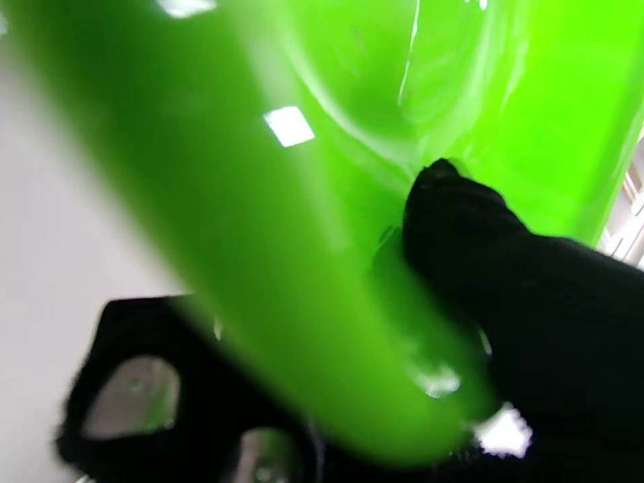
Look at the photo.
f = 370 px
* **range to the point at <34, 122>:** 26.3 cm
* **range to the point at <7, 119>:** 25.7 cm
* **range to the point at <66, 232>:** 26.8 cm
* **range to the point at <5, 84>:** 25.7 cm
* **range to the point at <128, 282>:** 28.2 cm
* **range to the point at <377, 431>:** 5.6 cm
